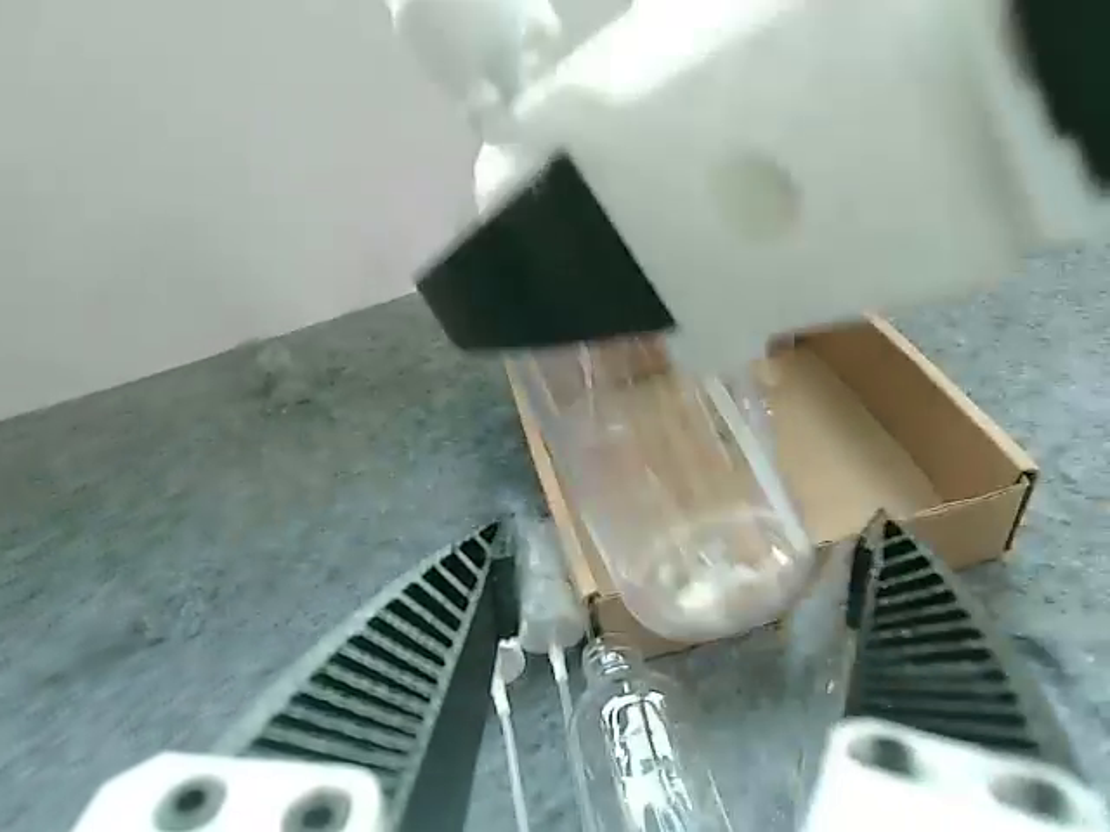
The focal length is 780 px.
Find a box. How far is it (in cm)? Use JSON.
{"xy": [876, 432], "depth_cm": 32.9}
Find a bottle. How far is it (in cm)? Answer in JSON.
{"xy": [646, 779], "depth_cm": 23.6}
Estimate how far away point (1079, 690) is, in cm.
23.7
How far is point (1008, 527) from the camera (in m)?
0.266
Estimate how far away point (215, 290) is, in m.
0.444
